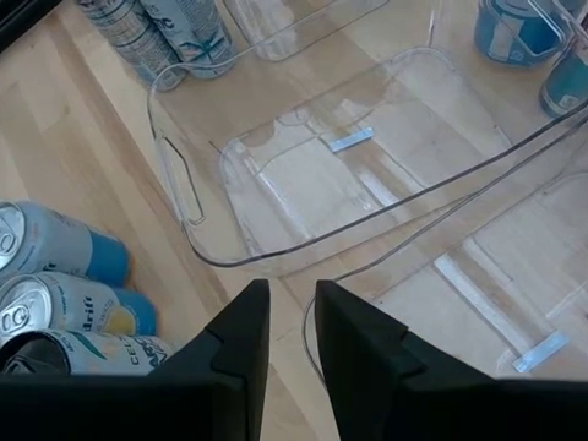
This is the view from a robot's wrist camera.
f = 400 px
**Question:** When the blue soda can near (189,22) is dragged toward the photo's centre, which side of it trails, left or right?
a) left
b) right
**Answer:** a

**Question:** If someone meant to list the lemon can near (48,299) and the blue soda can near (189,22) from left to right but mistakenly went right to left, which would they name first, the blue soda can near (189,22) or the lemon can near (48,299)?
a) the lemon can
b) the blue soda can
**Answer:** b

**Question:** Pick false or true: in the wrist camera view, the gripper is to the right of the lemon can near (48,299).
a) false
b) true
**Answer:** b

